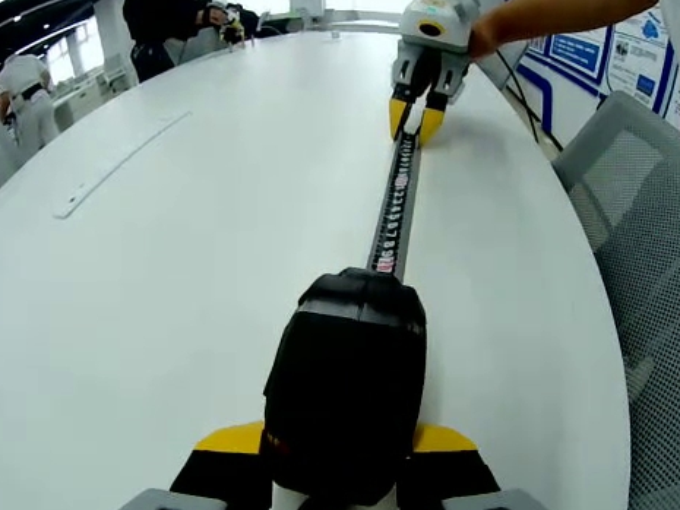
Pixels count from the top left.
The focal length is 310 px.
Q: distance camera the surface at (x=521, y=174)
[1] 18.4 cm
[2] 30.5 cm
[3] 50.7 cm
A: 2
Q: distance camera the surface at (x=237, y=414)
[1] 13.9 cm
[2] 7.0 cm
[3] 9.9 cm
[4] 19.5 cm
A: 1
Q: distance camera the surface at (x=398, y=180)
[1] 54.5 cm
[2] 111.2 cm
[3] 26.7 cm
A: 3
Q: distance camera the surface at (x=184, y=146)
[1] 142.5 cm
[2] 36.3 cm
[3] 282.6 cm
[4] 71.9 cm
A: 2
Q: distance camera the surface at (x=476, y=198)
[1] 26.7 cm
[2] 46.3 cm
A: 1
